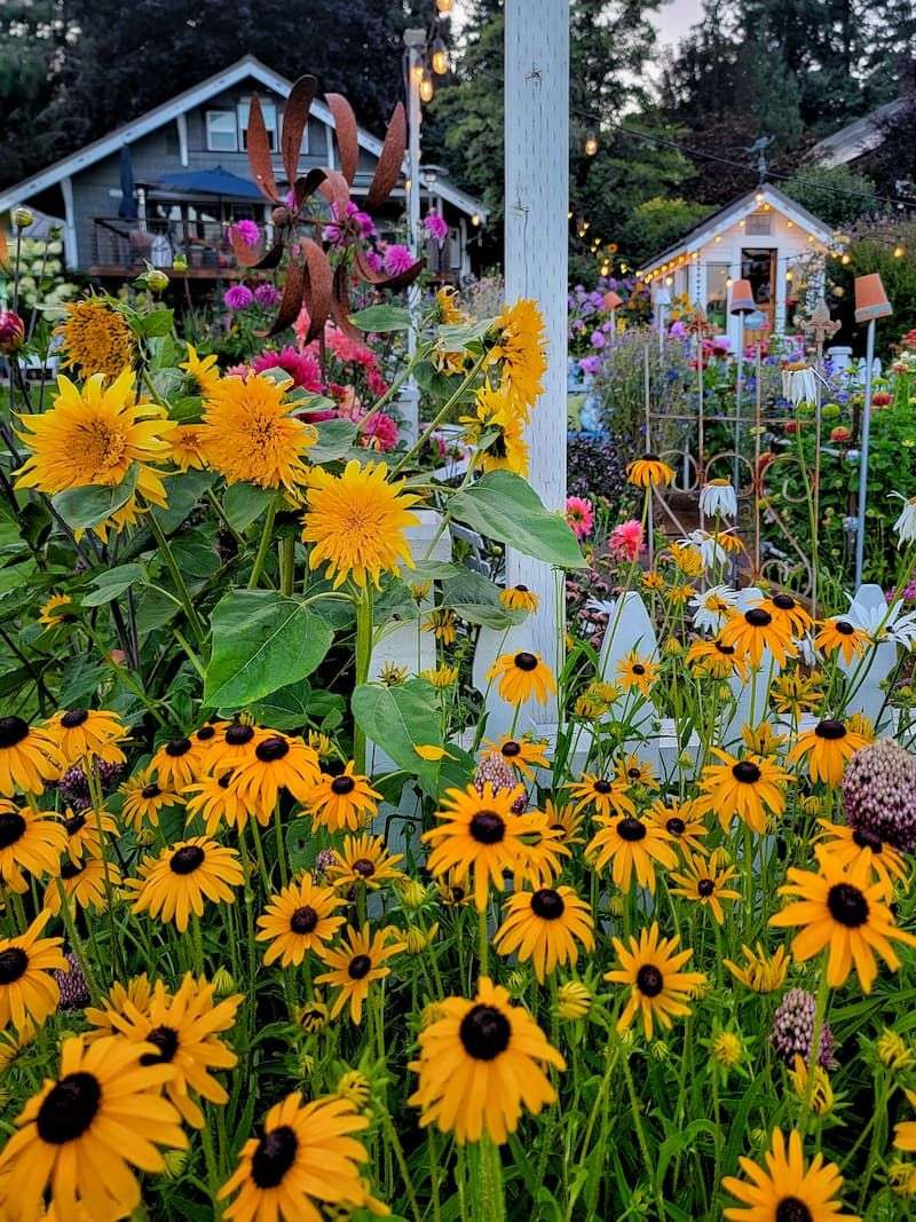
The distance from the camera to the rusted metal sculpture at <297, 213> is 411.6 centimeters.
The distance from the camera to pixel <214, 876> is 349.6 centimeters.
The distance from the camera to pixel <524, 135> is 403.6 centimeters.
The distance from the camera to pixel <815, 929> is 332.0 centimeters.
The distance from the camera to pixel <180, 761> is 361.0 centimeters.
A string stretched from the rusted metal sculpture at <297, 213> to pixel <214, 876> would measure 207.9 centimeters.
